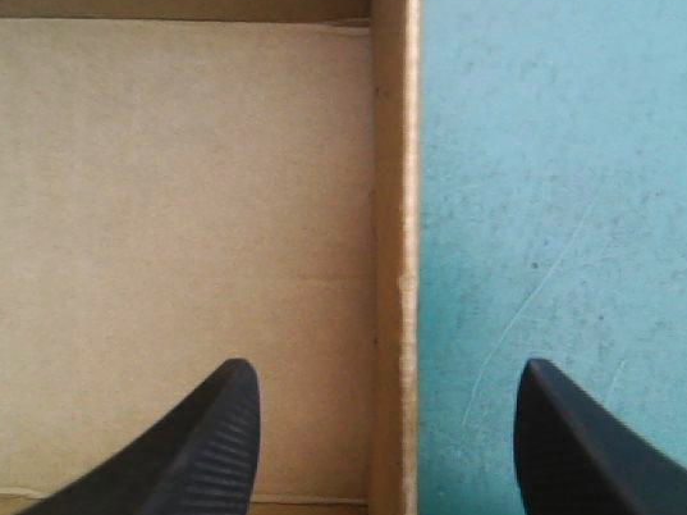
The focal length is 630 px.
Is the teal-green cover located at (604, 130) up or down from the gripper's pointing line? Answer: up
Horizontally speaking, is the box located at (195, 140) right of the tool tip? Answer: no
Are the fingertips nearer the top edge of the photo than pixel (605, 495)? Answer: yes
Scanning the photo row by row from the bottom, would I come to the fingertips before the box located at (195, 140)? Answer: yes
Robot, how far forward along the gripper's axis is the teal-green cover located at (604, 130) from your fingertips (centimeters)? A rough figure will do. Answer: 13 centimeters
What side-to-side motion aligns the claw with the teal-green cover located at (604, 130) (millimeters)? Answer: 82 millimeters to the right
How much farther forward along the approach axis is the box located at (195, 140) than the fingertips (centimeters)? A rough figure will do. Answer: 13 centimeters
